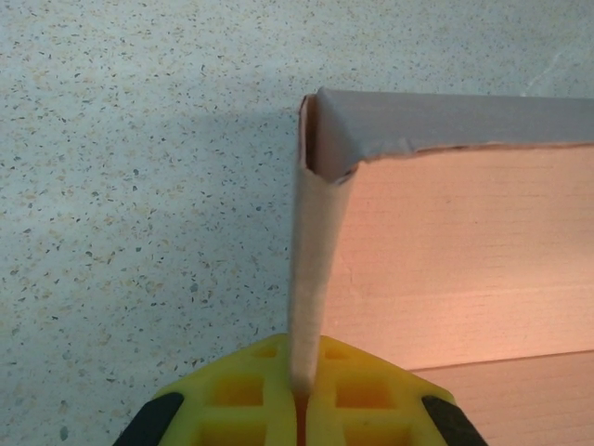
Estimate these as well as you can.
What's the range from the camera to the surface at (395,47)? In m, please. approximately 0.328 m
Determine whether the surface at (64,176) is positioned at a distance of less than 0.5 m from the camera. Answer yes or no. yes
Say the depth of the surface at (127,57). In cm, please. approximately 26.5 cm
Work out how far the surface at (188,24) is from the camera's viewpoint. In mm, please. approximately 292 mm
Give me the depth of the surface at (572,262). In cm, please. approximately 10.9 cm
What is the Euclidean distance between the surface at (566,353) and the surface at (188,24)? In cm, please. approximately 32.4 cm
